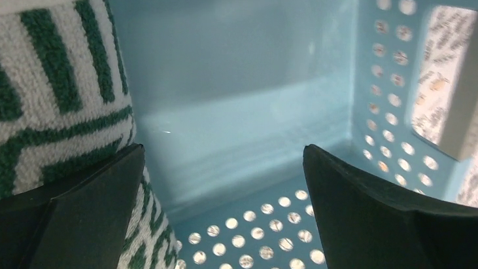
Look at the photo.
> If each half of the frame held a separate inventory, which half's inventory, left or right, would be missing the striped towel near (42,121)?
right
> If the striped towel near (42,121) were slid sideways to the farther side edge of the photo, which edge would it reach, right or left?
right
